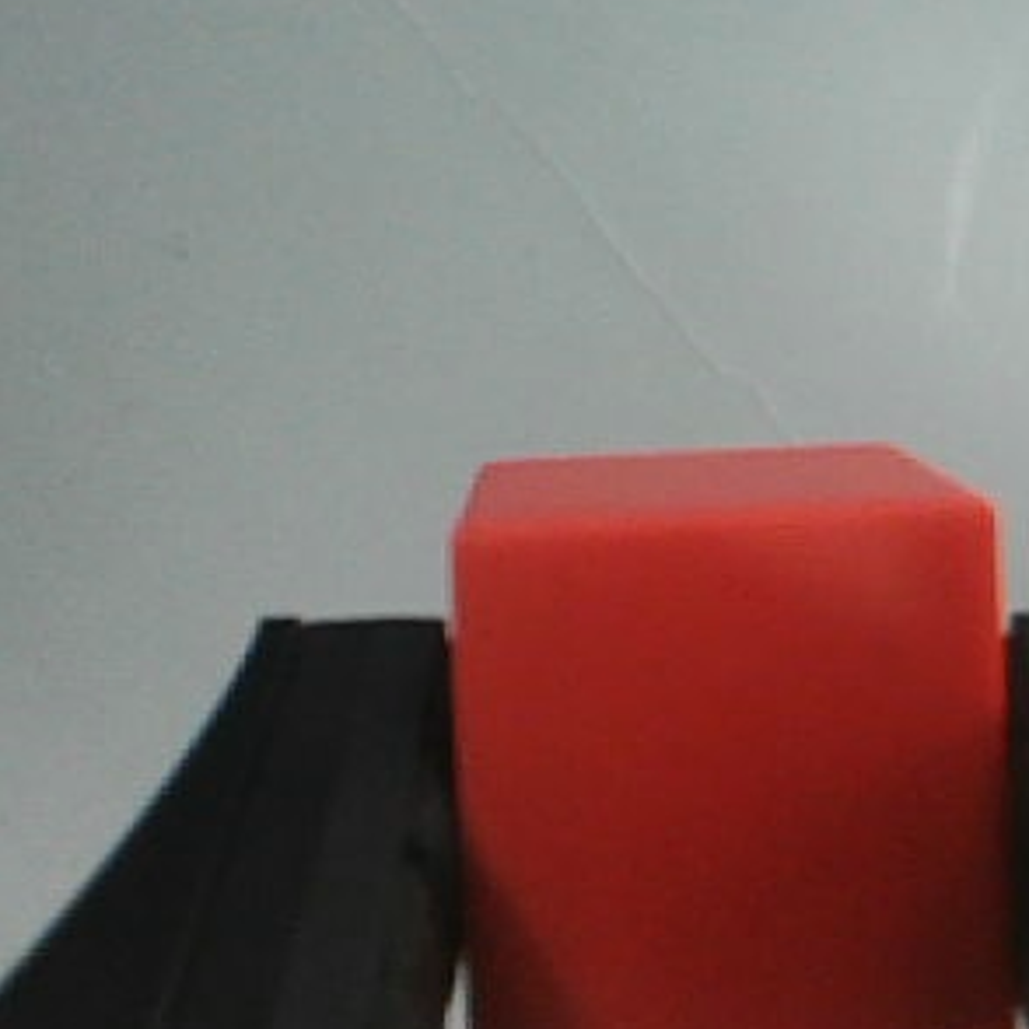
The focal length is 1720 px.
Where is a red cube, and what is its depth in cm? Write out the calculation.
Pixel: (733, 670)
Edges: (458, 774), (1003, 746)
Apparent size = sqrt((1003 - 458)^2 + (774 - 746)^2) = 546 px
Actual size: about 3.1 cm
Depth = focal length * actual size / apparent size = 1720 * 3.1 / 546 = 9.8 cm
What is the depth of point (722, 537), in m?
0.098
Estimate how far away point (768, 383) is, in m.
1.065
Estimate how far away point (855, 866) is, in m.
0.099
